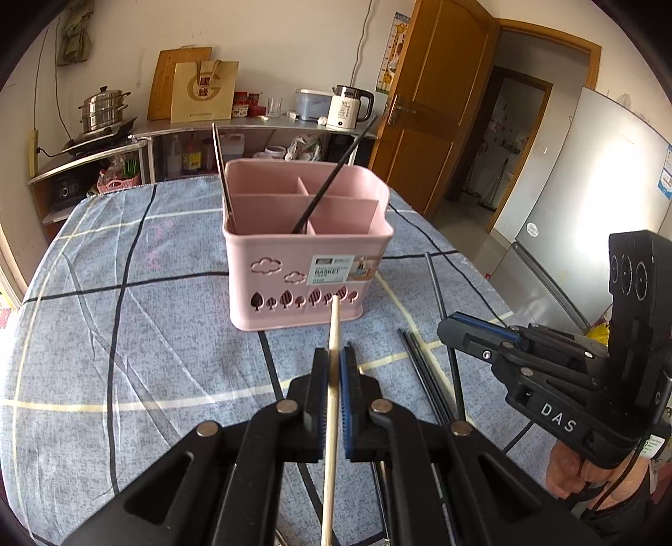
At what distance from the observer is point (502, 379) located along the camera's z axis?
0.351ft

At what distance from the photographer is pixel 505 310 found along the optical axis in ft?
1.17

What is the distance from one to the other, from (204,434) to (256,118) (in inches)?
55.48

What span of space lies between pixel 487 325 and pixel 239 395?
7.81 inches

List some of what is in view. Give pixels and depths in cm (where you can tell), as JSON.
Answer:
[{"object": "kettle", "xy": [349, 107], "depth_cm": 100.7}, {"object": "wooden chopstick", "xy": [334, 328]}, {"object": "steamer pot", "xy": [103, 107]}, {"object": "pink divided basket", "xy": [269, 290], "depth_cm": 22.6}, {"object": "black chopstick", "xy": [335, 171], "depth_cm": 21.3}]

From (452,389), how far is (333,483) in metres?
0.19

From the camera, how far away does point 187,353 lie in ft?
0.69

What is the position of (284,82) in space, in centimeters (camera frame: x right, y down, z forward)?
(-28.1, -120.4, 112.9)

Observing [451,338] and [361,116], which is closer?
[451,338]

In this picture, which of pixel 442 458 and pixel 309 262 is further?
pixel 309 262

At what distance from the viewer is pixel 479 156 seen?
2.69 m

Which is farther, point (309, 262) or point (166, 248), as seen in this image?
point (166, 248)

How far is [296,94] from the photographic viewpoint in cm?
115.1

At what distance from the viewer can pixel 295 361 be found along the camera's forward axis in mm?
232

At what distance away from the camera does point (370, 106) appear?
40.76 inches

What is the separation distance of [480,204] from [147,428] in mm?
4082

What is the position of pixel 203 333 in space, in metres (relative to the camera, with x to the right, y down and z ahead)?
(-0.128, 0.044, 0.231)

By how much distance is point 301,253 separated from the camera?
8.08 inches
